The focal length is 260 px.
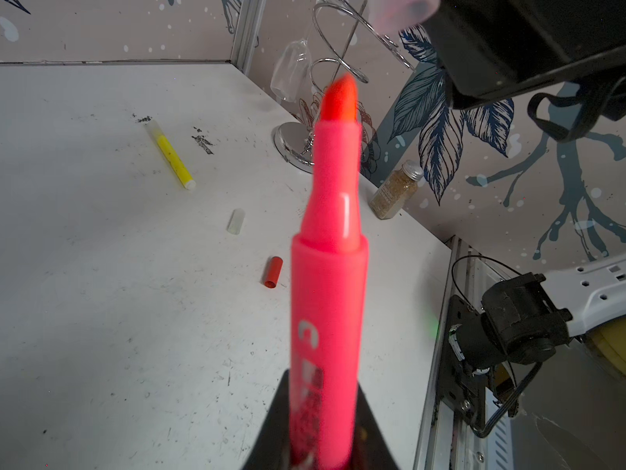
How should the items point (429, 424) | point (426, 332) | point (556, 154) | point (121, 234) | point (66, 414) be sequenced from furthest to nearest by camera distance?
point (556, 154), point (426, 332), point (429, 424), point (121, 234), point (66, 414)

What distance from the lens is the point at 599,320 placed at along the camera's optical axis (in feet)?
0.936

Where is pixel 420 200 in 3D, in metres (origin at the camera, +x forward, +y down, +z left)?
(0.662, -0.082, -0.272)

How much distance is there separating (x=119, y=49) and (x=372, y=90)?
0.519 m

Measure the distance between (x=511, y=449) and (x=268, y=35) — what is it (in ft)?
2.957

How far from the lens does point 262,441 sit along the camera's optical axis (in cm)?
5.7

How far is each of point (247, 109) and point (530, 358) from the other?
635mm

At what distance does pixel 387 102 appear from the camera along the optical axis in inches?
23.48

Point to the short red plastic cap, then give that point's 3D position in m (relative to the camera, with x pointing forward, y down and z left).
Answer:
[272, 272], at (0.342, 0.044, 0.052)

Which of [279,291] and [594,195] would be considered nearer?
[279,291]

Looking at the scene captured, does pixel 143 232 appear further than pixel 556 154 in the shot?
No

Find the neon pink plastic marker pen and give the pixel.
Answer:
(329, 285)

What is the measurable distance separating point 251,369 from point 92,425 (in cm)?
12.5

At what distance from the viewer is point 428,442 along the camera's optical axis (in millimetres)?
311

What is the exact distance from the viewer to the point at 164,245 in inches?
12.28

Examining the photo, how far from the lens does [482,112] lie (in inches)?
20.22

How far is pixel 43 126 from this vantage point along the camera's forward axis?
336 mm

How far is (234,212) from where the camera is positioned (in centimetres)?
38.7

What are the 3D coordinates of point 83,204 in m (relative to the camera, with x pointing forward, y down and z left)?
(0.299, -0.033, 0.258)
